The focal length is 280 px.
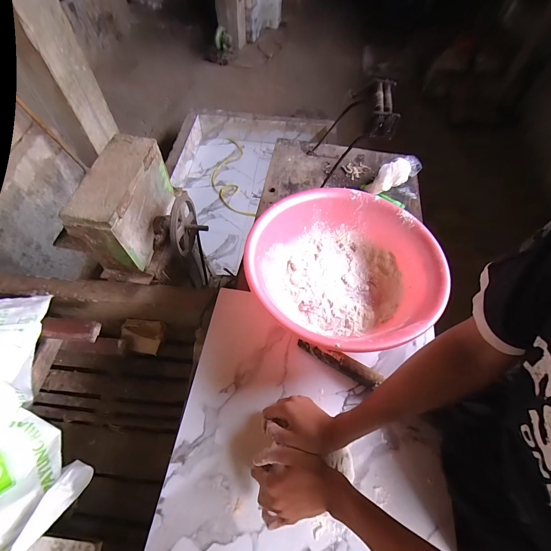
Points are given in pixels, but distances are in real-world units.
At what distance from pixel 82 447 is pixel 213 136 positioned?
2.070m

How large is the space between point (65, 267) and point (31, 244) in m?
0.230

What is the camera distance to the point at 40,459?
2.117 ft

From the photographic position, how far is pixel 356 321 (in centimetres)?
62.7

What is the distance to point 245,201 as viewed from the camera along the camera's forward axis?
194.3 cm

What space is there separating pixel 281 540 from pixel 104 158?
965 mm

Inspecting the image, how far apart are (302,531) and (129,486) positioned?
1.925ft

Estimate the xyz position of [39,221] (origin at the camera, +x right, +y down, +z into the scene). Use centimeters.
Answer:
(-110.8, -25.4, 133.3)

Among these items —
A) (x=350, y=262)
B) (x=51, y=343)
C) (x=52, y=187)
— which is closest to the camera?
(x=350, y=262)

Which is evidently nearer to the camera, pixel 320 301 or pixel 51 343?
pixel 320 301

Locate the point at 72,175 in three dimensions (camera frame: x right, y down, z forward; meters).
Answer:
(-1.083, -0.532, 1.515)

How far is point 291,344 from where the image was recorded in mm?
603

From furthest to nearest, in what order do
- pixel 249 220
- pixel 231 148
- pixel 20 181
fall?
pixel 231 148 → pixel 249 220 → pixel 20 181

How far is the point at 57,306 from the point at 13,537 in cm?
61.2

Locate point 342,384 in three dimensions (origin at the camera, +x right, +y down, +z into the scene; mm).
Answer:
(135, 219, 575)

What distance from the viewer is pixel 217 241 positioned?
1735 mm

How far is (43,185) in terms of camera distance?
1364mm

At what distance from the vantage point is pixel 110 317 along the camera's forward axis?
1.004 meters

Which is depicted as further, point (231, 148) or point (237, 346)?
point (231, 148)

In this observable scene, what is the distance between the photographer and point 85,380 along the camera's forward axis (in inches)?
36.85

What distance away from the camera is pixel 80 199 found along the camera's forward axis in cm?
72.1

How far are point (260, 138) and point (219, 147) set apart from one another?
32.1 centimetres

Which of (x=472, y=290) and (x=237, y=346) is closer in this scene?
(x=237, y=346)
